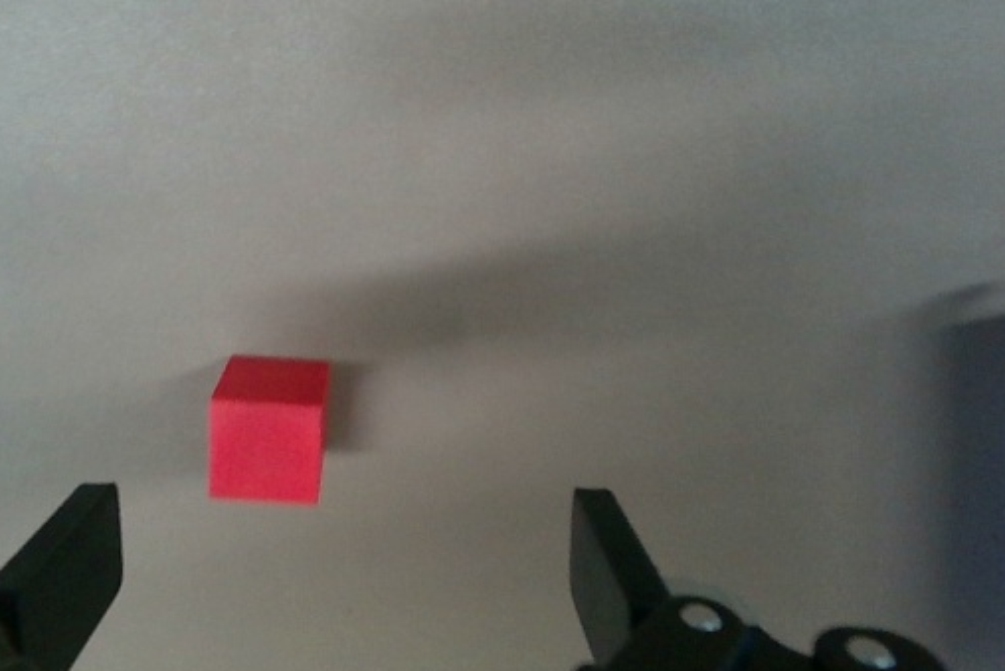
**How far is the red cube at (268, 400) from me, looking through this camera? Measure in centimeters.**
Maybe 23.0 cm.

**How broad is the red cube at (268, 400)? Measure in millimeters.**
Probably around 34 mm.

